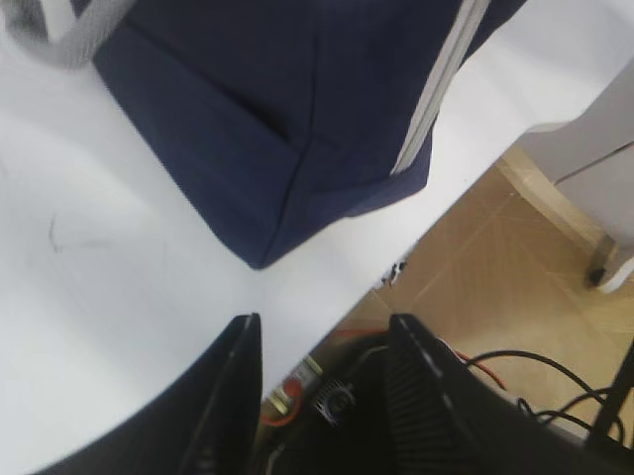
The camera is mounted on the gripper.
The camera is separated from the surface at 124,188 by 31.0 cm.
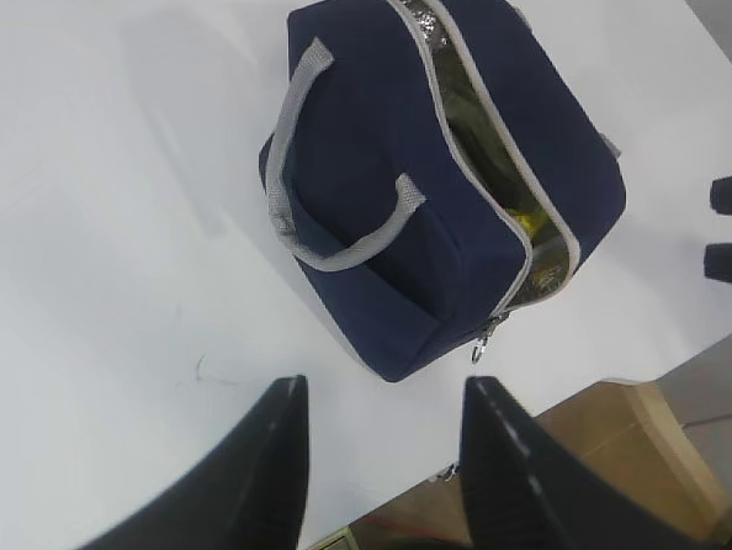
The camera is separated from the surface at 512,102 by 37.4 cm.
